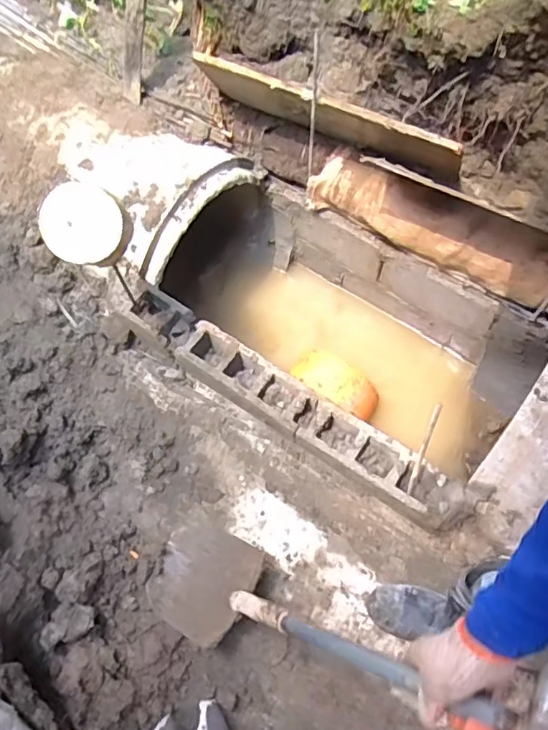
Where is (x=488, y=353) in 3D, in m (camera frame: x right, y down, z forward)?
(0.704, -0.039, 1.836)

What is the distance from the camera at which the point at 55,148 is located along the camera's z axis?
1.696 meters

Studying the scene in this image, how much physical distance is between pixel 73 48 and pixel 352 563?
6.100ft

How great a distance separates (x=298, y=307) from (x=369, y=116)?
814 mm

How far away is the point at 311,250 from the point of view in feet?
6.694

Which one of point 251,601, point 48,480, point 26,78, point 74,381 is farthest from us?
point 26,78

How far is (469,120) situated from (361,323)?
2.656 feet

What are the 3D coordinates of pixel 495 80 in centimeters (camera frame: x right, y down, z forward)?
(59.9, -76.7, 150.6)

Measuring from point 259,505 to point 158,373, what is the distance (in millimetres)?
455

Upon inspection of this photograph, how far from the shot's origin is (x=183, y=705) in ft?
3.823

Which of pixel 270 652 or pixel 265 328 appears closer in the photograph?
pixel 270 652

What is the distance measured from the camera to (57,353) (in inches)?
60.33

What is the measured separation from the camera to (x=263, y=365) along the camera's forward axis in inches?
56.53

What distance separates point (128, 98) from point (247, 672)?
1635 millimetres

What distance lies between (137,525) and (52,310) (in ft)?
2.215

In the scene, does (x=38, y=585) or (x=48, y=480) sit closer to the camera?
(x=38, y=585)

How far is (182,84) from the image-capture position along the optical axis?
1.796 metres

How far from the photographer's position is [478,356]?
6.257 feet

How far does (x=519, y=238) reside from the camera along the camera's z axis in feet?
5.071

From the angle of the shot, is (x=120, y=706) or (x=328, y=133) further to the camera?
(x=328, y=133)

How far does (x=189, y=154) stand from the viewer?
1.657m

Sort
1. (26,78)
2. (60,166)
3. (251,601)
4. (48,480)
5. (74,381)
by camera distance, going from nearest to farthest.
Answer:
(251,601), (48,480), (74,381), (60,166), (26,78)

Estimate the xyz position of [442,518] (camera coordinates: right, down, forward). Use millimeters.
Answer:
(386, 352, 1282)
